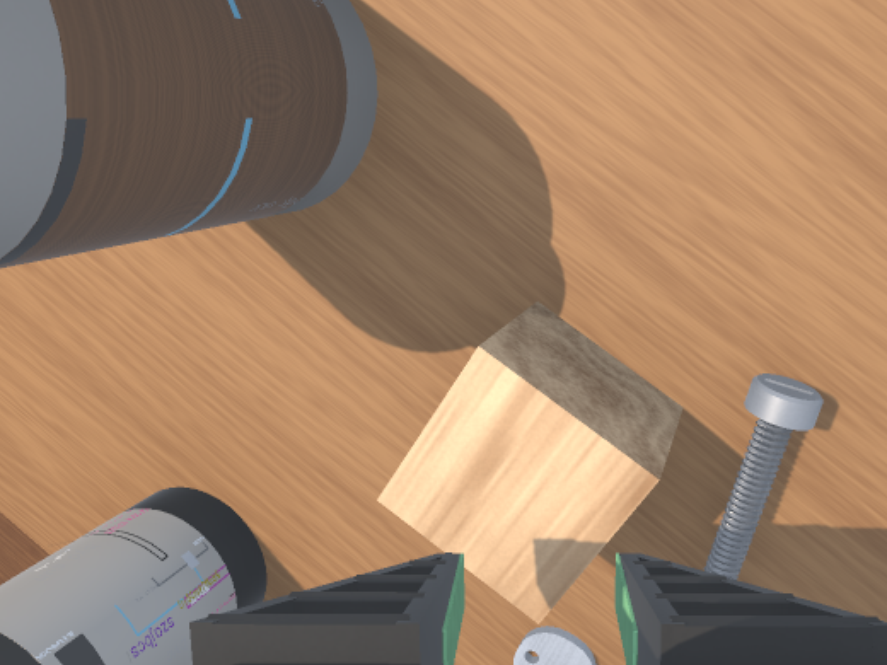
1. How far left/right must the TCP travel to sit in line with the bolt?
Relative to the jaws, the side-to-side position of the bolt is 4.6 centimeters to the right.
2. left/right + up/down from the tool axis to the bottle at pixel (101, 624)
Relative to where the gripper currently aims, the bottle at pixel (101, 624) lies 10.1 centimeters to the left and 3.0 centimeters down.
3. How far should you strafe to line up with the bottle at pixel (156, 98)?
The lateral move that lines the hand up with the bottle at pixel (156, 98) is 5.9 centimeters to the left.
4. Point (877, 364), left of the hand or right of it?
Point (877, 364) lies to the gripper's right.
5. how much sideways and how much vertical for the gripper to target the cube
To aim the arm at the cube, jog it 0.1 centimeters to the left and 1.6 centimeters up.
6. Gripper-to-key alignment offset, please.
To point right at the key, I need to shift 0.4 centimeters to the right and 5.3 centimeters down.
7. Please check if the fingers are aligned to point (156, 570) within 5 centimeters.
No.
